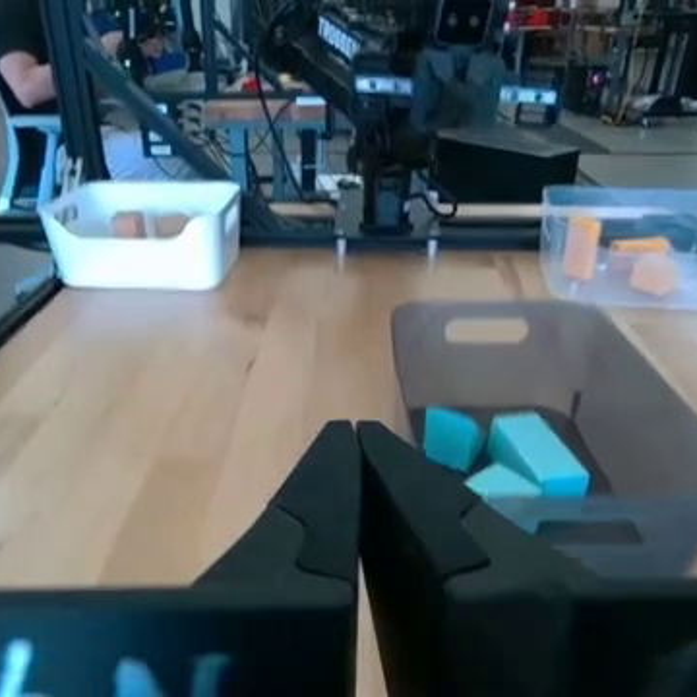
With focus locked on the small teal block @ <527, 446>, does the orange block @ <583, 225> sit behind the focus or in front of the focus?

behind the focus

A robot reported the orange block @ <583, 225> as the more distant object compared with the small teal block @ <527, 446>. Was that report accurate?

yes

With x growing to the right, is centre_x minus the small teal block @ <527, 446>'s x greater than zero?

no

